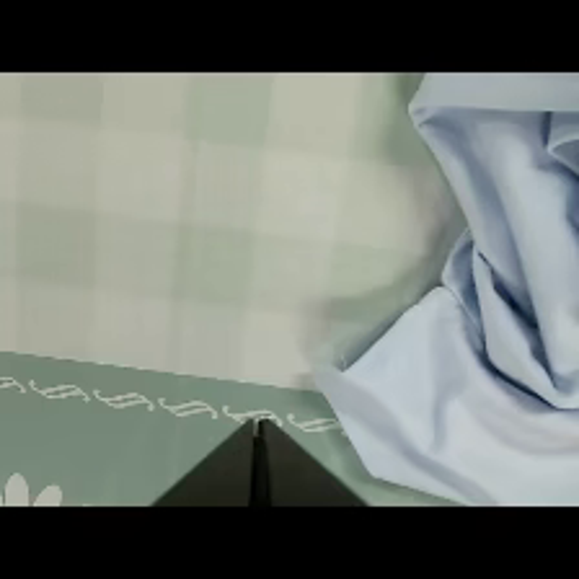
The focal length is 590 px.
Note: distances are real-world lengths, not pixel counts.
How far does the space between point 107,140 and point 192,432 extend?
0.168 metres

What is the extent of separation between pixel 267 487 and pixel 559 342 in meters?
0.221

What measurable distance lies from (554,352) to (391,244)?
10.4 cm

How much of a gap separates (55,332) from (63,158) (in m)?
0.095

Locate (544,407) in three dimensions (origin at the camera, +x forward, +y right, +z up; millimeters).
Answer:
(330, 163, -48)

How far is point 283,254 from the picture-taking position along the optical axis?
1.043 feet

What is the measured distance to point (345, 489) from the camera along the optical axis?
0.456ft

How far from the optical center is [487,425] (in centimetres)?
33.0

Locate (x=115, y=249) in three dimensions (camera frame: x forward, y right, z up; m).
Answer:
(0.320, -0.074, 0.039)

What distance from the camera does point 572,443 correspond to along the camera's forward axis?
1.090 feet

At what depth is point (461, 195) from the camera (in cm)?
30.5

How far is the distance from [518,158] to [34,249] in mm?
256

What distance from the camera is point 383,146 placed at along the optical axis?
30.0 cm

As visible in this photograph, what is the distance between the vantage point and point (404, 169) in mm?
303

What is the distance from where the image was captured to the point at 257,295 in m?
0.324

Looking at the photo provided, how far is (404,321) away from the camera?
32.6 centimetres

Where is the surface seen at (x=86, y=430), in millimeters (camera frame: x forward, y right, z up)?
(349, -97, -64)

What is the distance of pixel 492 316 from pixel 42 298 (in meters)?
0.248
